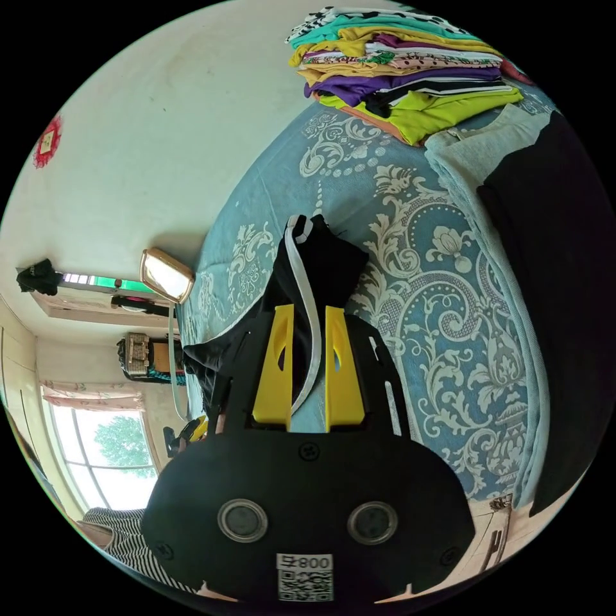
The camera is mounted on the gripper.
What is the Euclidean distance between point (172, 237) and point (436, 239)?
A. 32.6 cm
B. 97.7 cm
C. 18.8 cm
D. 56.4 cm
B
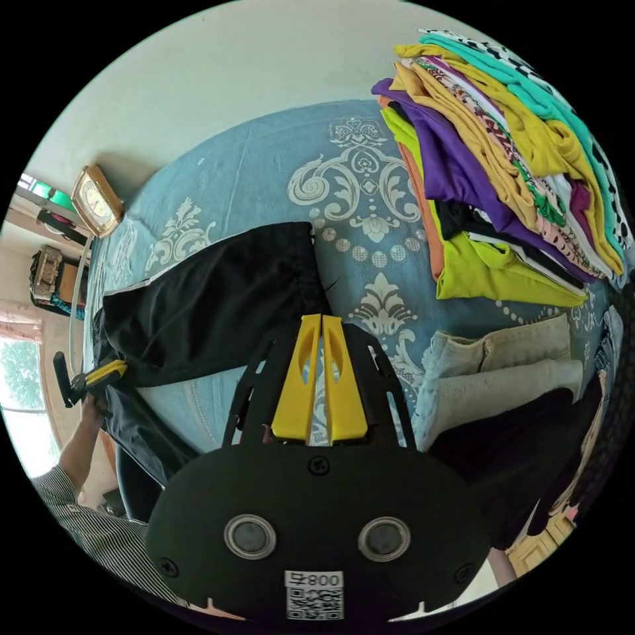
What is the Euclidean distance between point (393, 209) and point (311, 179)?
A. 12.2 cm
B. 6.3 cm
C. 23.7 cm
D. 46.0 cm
A
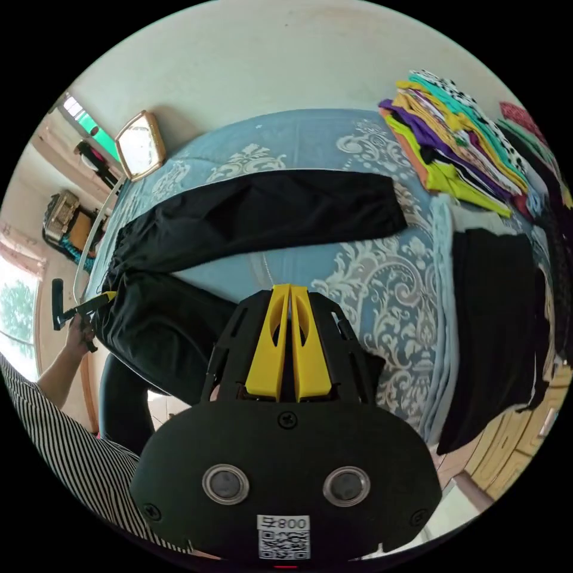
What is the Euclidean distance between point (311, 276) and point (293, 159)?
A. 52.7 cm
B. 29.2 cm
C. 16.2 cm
B
